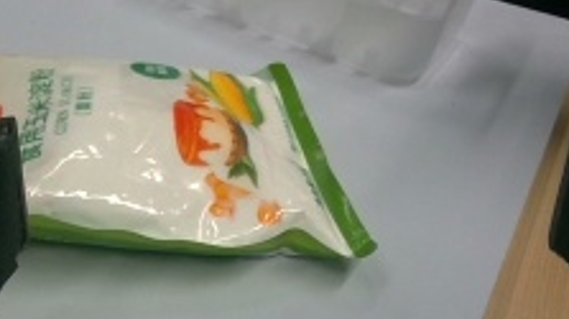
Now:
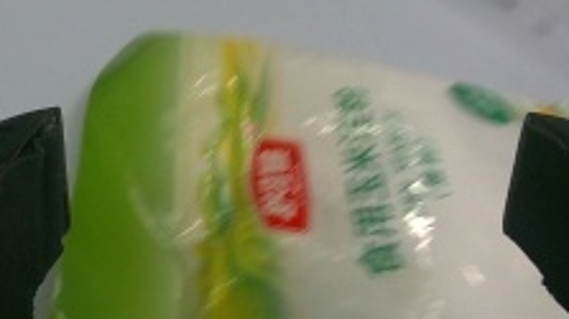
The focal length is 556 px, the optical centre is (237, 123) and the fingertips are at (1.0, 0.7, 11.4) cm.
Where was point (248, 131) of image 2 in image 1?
out of view
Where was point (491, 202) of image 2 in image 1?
[127, 115]
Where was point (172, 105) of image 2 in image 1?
out of view
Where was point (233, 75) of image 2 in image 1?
out of view
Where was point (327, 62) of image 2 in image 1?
[33, 57]
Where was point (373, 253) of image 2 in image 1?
[26, 151]
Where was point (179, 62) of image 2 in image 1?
out of view
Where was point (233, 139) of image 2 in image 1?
out of view
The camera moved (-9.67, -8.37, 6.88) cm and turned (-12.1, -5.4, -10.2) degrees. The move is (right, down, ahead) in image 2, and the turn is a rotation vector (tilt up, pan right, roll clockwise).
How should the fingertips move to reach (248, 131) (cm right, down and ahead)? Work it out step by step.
In image 1: out of view, so can't triangulate
Depth ≈ 18.4 cm
Right of the camera = (x - centre x) * depth / focal length = (248 - 237) * 18.4 / 556 = 0.4 cm
Down from the camera = (y - centre y) * depth / focal length = (131 - 123) * 18.4 / 556 = 0.3 cm
Offset = (right, down, depth) - fingertips = (0.4, 0.3, 18.4) - (1.0, 0.7, 11.4) = (-0.6, -0.4, 7.0) cm
Between the fingers? no
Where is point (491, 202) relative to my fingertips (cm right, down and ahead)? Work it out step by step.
In image 1: (127, 115)
Lens distortion: small
Without the rotation = (127, 115) rotated by (12.1, 5.4, 10.2) degrees = (192, -18)
Disparity in x = 192 - 491 = -299 px
Pixels from centre = 192 - 237 = -45 px
Depth = (focal length * move right - pixels from centre * move ahead) / disparity = (556 * (-9.67) - (-45) * 6.88) / (-299) = (-5376.52 - (-309.6)) / (-299) = -5066.92 / (-299) = 16.9 cm
Right of the camera = (x - centre x) * depth / focal length = (491 - 237) * 16.9 / 556 = 7.7 cm
Down from the camera = (y - centre y) * depth / focal length = (202 - 123) * 16.9 / 556 = 2.4 cm
Offset = (right, down, depth) - fingertips = (7.7, 2.4, 16.9) - (1.0, 0.7, 11.4) = (6.7, 1.7, 5.5) cm
Between the fingers? no
